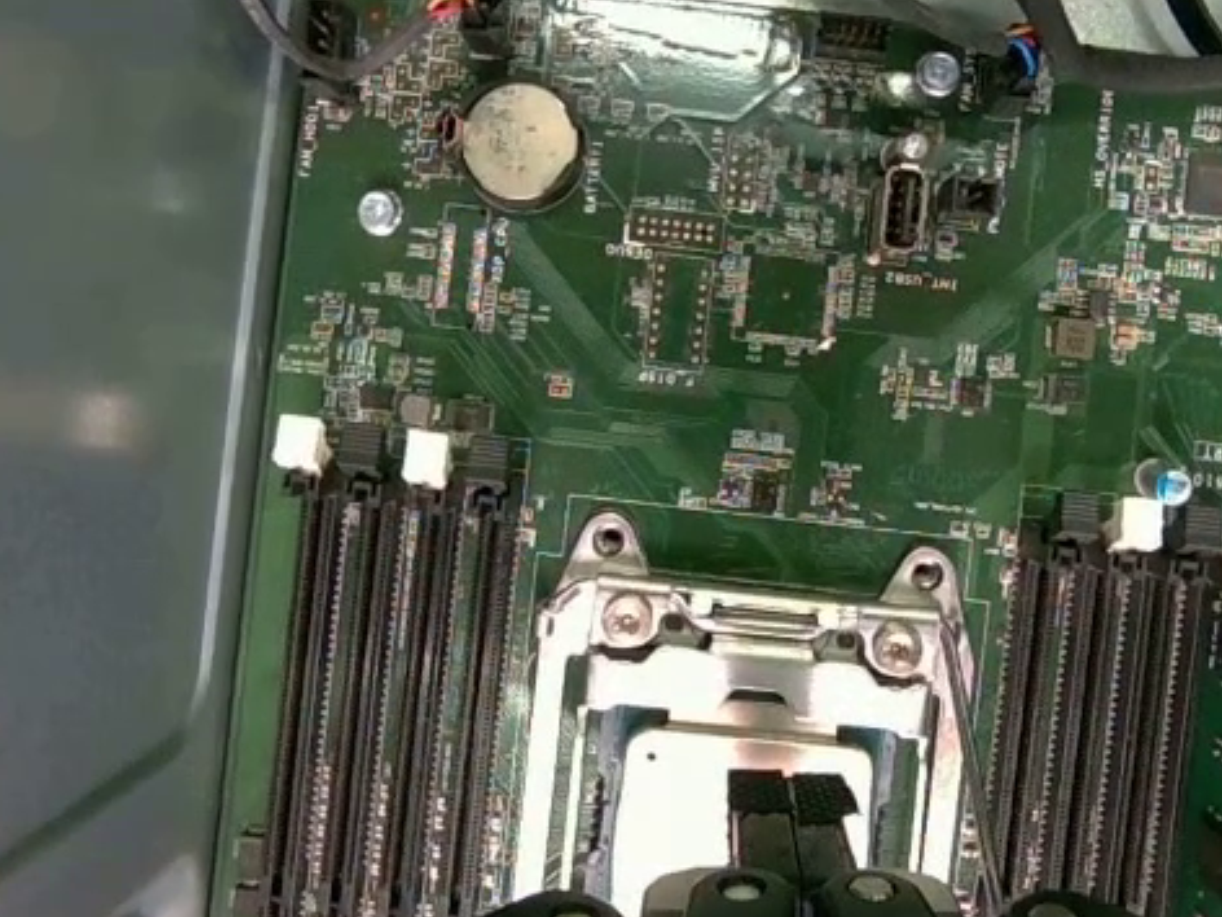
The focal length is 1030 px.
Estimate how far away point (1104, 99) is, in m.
0.181
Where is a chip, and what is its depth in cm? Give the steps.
Location: (1215, 172)
Edges: (1213, 219), (1221, 152)
Size in pixels = √((1221 − 1213)² + (219 − 152)²) = 67 px
True size ≈ 1.2 cm
Depth = focal length × true size / size in pixels = 1030 × 1.2 / 67 = 18.4 cm
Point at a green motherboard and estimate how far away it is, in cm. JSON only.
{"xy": [847, 301], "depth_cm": 18.0}
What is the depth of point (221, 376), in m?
0.168
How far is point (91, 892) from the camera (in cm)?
14.4
